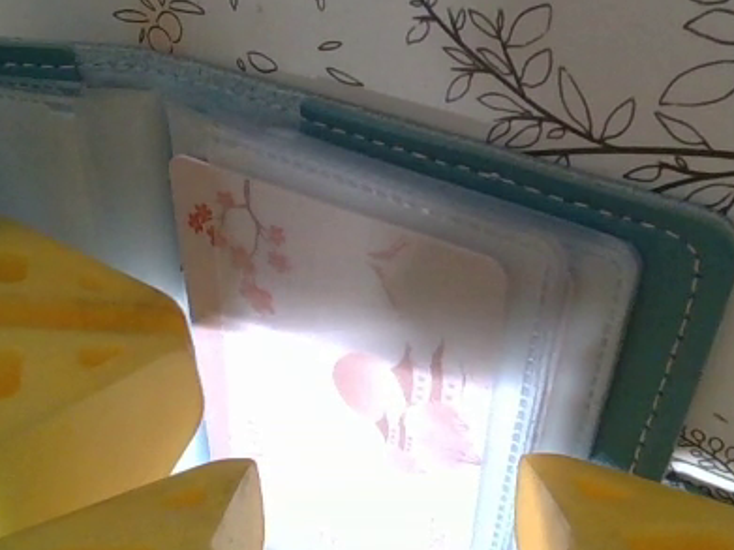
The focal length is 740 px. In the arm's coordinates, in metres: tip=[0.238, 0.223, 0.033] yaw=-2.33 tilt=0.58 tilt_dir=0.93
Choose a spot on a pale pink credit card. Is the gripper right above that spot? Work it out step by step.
Pale pink credit card: pixel (348, 331)
Spot straight below the gripper: (457, 400)
Error right in the image: about -0.019 m
Error up in the image: about 0.005 m
Image right, in the arm's axes = (cos(yaw), sin(yaw)) = (cos(-2.33), sin(-2.33)) = (-0.688, -0.725)
Image up, in the arm's axes = (-sin(yaw), cos(yaw)) = (0.725, -0.688)
Move = error right * image right + error up * image up = -0.019 * (-0.688, -0.725) + 0.005 * (0.725, -0.688) = (0.017, 0.010) m
Target = tip + move = (0.238, 0.223) + (0.017, 0.010) = (0.255, 0.233) m
Length of the move = sqrt(0.017^2 + 0.010^2) = 0.01972 m
Lined up (within 0.02 m)? 0.01972 < 0.02, so yes
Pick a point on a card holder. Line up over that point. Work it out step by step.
Card holder: pixel (611, 276)
Spot straight below the gripper: (457, 400)
Error right in the image: about 0.018 m
Error up in the image: about 0.026 m
Image right, in the arm's axes = (cos(yaw), sin(yaw)) = (cos(-2.33), sin(-2.33)) = (-0.688, -0.725)
Image up, in the arm's axes = (-sin(yaw), cos(yaw)) = (0.725, -0.688)
Move = error right * image right + error up * image up = 0.018 * (-0.688, -0.725) + 0.026 * (0.725, -0.688) = (0.006, -0.031) m
Target = tip + move = (0.238, 0.223) + (0.006, -0.031) = (0.244, 0.192) m
Length of the move = sqrt(0.006^2 + (-0.031)^2) = 0.032 m
Lined up before moving (within 0.02 m)? 0.032 >= 0.02, so no
